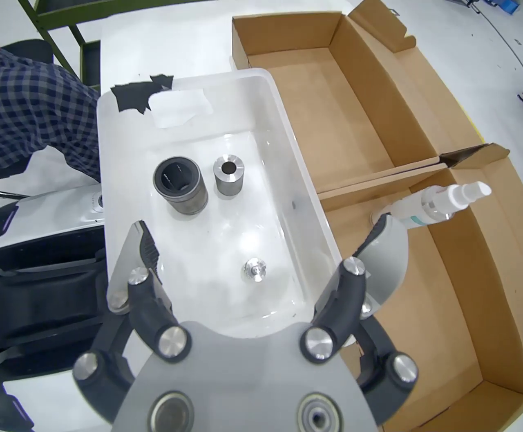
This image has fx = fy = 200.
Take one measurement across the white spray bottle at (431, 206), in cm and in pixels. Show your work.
True span: about 3.9 cm
Opposite edges: (427, 187), (436, 223)
Span in the image = sqrt((436 - 427)^2 + (223 - 187)^2) = 37 px
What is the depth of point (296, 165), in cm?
19.9
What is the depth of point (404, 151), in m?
0.288
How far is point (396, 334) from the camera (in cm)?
24.0
